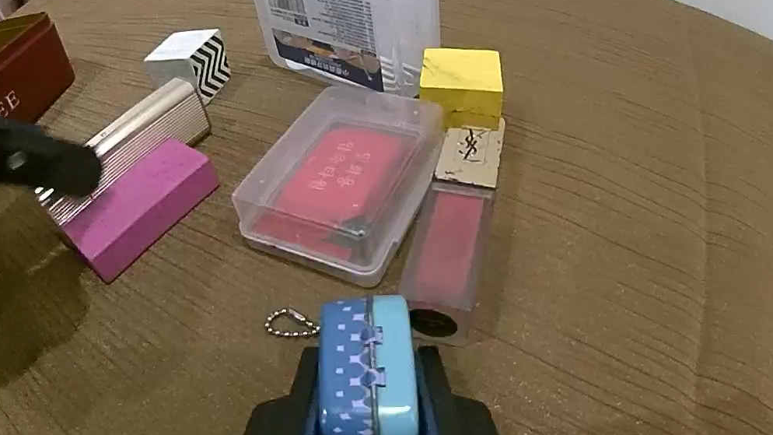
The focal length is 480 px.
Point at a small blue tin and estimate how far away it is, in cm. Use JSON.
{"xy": [365, 382], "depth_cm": 10.2}
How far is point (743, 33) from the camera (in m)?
0.262
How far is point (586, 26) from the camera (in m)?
0.264
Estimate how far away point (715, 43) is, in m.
0.251
